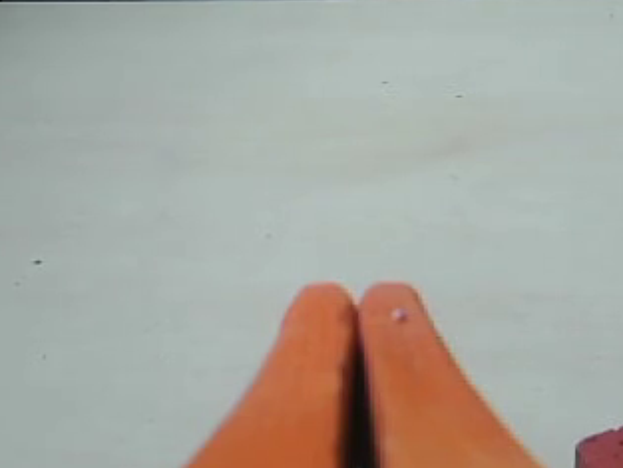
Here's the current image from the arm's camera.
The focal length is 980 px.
pixel [532, 150] depth from viewpoint: 503 mm
pixel [600, 84] camera depth: 554 mm
farthest of pixel [48, 166] and pixel [28, 439]: Pixel [48, 166]
distance from camera to pixel [446, 86]: 568 mm
